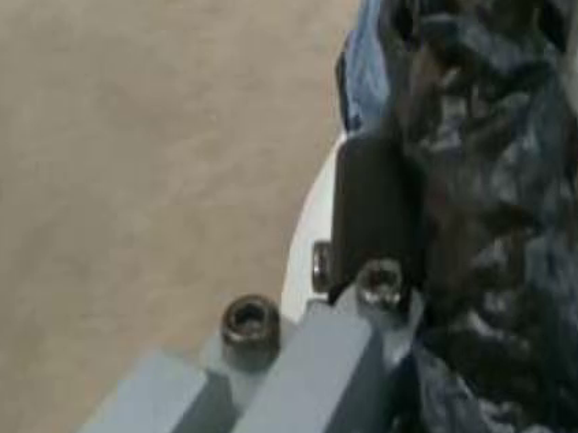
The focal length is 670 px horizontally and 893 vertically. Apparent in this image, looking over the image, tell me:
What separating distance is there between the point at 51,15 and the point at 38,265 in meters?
0.146

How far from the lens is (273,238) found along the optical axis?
46.4cm

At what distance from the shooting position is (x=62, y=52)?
0.493 m

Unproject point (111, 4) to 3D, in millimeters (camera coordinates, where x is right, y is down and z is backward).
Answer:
(-131, -120, -510)

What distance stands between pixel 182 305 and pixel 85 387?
0.065m

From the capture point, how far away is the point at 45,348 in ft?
1.401

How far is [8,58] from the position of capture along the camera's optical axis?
48.6 centimetres

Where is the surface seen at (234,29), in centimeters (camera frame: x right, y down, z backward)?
(-4.1, -10.9, -51.5)

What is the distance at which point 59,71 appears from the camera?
487 mm

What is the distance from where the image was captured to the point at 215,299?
446mm

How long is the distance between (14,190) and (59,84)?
65 millimetres

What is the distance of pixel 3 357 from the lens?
423mm

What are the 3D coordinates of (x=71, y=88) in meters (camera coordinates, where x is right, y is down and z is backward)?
(-0.150, -0.069, -0.484)

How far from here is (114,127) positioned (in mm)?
478

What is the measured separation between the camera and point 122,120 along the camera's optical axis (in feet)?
1.574
